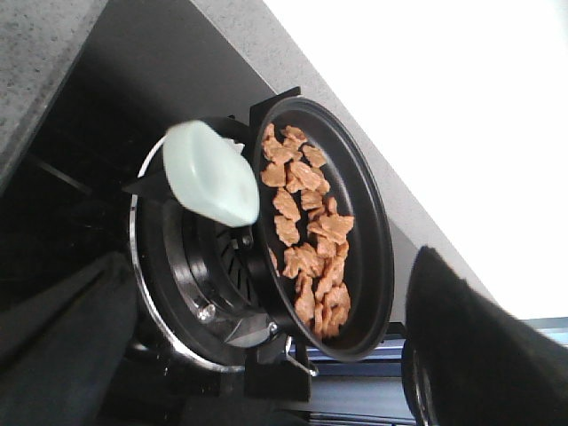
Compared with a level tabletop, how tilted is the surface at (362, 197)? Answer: Approximately 61°
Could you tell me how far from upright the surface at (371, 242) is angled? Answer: Approximately 20°
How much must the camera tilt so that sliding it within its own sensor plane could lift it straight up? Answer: Approximately 33°
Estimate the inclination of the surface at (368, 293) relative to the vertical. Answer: Approximately 28°
